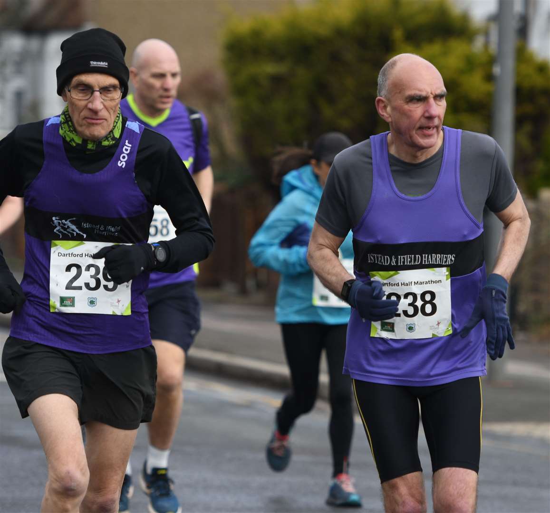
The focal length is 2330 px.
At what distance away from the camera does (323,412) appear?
2005 cm

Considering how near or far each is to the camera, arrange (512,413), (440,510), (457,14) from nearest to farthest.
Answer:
(440,510) < (512,413) < (457,14)

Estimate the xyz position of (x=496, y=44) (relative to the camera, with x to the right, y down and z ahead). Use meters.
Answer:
(2.17, -2.08, 22.86)

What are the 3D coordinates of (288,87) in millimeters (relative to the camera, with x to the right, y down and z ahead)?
(201, -2560, 35219)

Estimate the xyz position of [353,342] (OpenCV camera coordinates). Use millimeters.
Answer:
(291, 319, 8656)

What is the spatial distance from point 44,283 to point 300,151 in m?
5.49

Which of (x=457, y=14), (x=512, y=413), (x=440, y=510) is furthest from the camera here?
(x=457, y=14)

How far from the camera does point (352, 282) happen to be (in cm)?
852

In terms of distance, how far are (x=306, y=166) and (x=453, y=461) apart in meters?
5.61

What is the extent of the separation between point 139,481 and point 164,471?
1888mm

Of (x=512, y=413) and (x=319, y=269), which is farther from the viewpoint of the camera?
(x=512, y=413)

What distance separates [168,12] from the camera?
6687cm

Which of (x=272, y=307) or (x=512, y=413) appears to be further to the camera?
(x=272, y=307)

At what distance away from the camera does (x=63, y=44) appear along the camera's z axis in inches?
336

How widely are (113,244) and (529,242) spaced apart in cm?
2215

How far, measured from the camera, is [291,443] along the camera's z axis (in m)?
16.8

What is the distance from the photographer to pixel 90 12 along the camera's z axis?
68000mm

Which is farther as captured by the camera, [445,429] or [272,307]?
[272,307]

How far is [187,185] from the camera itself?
8.62 metres

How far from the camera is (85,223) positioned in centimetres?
832

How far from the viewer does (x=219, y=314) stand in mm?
35500

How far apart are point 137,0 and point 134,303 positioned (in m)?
59.0

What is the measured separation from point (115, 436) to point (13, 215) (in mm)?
1817
